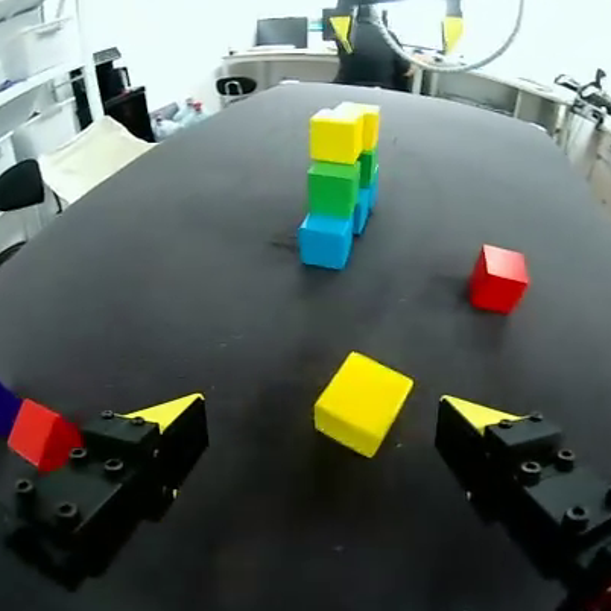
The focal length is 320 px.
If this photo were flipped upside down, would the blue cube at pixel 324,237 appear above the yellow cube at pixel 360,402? no
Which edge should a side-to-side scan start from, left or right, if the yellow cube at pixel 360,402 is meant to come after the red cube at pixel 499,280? right
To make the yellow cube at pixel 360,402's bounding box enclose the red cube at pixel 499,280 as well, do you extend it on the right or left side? right
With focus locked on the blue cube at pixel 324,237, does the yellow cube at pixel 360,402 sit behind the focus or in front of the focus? in front of the focus
